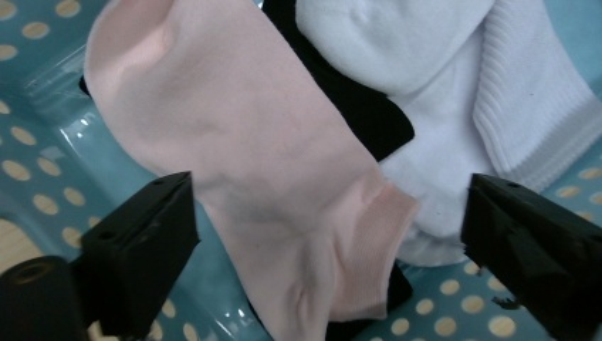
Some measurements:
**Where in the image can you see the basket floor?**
<43, 142>

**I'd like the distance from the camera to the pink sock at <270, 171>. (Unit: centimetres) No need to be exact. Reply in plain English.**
The camera is separated from the pink sock at <270, 171> by 13 centimetres.

